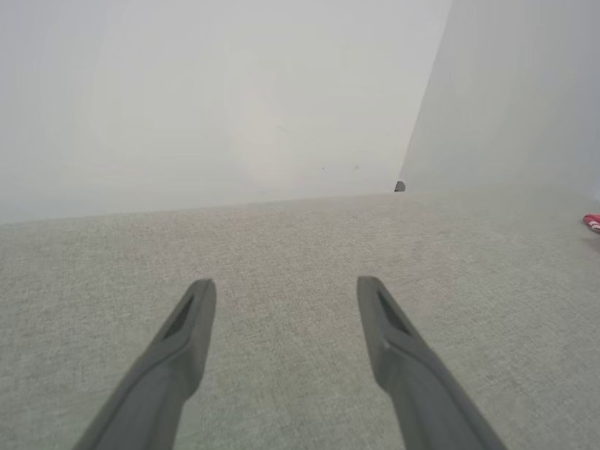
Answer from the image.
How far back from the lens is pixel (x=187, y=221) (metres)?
0.282 metres
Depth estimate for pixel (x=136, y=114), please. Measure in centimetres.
43.5 centimetres
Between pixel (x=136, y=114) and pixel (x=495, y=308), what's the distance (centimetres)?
43.4 centimetres
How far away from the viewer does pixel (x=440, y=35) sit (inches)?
22.4 inches
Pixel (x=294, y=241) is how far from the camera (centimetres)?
27.1 centimetres
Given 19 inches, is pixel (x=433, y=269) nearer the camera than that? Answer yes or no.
Yes
